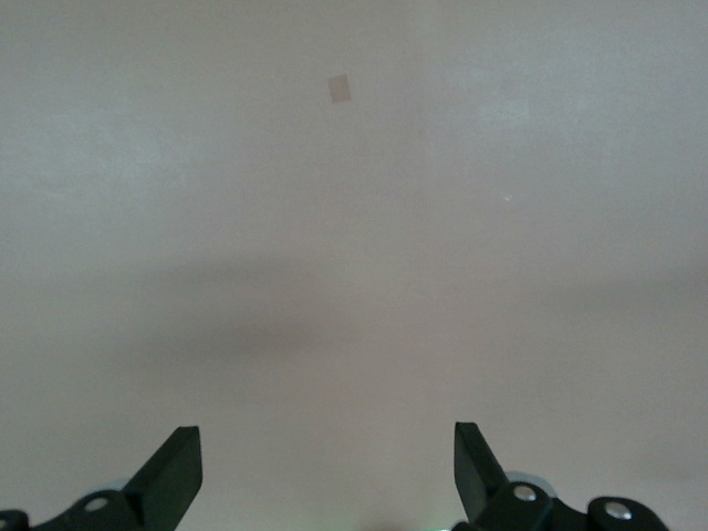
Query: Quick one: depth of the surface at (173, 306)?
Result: 577 mm
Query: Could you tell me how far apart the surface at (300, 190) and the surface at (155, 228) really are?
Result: 197 mm
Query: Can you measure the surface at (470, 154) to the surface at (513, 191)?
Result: 71 mm
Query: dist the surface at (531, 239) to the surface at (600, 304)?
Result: 129 mm
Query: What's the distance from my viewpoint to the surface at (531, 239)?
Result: 540 mm
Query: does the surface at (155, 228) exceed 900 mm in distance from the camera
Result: nope
